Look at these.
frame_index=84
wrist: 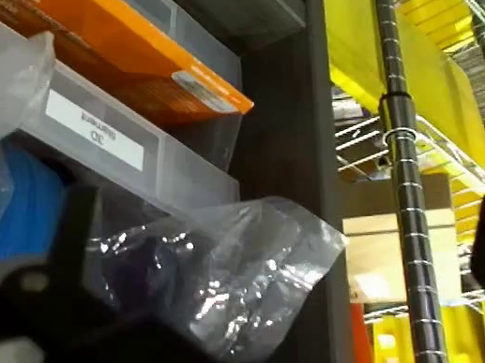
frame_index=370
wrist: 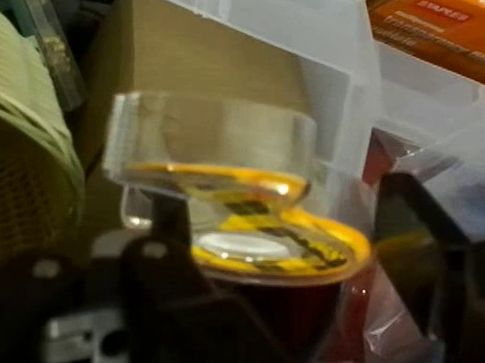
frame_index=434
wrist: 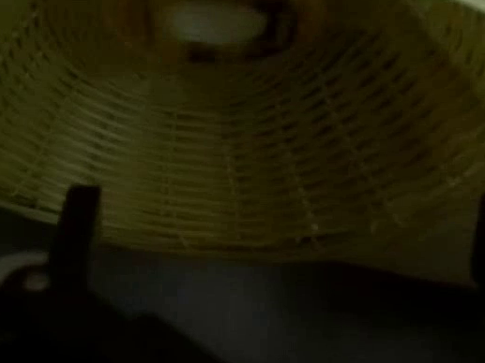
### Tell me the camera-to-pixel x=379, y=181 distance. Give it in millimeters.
237

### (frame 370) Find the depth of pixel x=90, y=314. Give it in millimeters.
114

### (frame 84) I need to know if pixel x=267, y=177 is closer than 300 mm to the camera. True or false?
false

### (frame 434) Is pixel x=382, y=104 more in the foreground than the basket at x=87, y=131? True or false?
true

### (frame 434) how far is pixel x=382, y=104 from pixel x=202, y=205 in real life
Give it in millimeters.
95

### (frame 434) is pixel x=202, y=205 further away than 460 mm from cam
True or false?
false

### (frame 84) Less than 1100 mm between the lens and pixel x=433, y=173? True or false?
true

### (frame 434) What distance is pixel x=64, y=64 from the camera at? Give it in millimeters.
272

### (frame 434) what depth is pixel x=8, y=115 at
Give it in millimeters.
257

